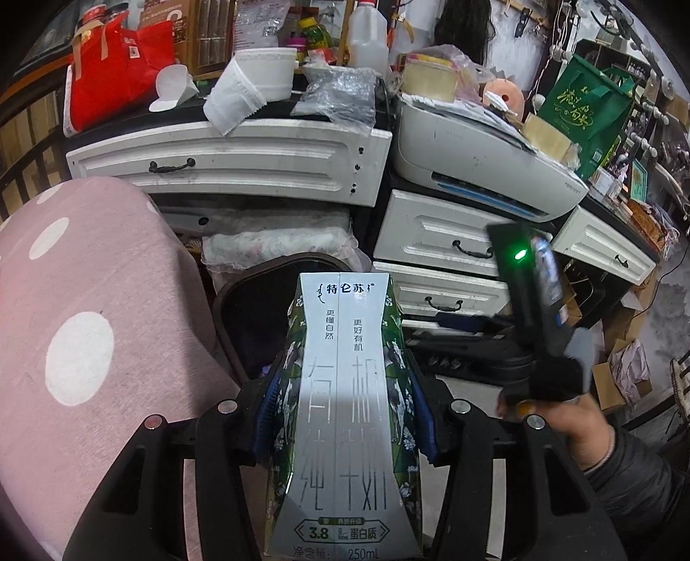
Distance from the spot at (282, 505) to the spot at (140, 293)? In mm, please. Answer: 147 mm
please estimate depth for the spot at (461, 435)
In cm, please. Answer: 6.5 cm
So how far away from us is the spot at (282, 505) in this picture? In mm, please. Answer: 62 mm
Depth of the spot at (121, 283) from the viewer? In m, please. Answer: 0.133 m
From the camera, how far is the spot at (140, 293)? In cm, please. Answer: 13.2 cm
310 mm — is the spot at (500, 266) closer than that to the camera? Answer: yes
